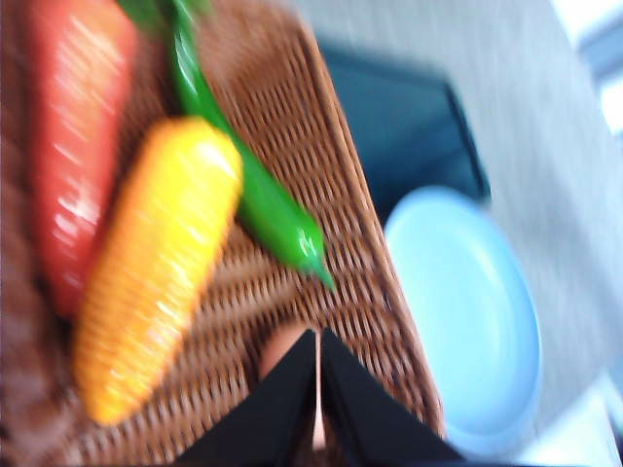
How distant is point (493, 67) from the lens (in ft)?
1.990

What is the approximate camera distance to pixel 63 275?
0.182m

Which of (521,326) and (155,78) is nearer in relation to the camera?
(155,78)

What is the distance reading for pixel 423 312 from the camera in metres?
0.358

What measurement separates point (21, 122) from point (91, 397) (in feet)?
0.395

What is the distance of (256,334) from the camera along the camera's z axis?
0.252 meters

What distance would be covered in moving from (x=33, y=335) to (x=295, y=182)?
161 mm

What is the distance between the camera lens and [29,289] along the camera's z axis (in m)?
0.174

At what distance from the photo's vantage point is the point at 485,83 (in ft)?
1.890

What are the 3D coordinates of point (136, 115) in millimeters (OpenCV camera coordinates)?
(-105, -66, 250)

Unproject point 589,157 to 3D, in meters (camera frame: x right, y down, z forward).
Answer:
(0.429, -0.123, 0.720)

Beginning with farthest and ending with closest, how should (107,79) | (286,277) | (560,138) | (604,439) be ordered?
(560,138), (604,439), (286,277), (107,79)

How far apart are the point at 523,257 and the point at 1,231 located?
464 millimetres

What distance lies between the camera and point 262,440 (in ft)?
0.237

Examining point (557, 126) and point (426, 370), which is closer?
point (426, 370)

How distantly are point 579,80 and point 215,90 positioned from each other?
79.2 cm

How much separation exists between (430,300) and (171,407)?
0.741 feet

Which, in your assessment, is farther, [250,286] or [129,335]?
[250,286]

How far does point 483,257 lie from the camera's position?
42.4cm

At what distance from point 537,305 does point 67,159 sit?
45.0 centimetres

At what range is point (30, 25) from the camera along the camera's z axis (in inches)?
7.39

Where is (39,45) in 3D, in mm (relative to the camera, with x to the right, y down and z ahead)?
(-119, -79, 185)

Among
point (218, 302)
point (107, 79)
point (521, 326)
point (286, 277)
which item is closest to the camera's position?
point (107, 79)
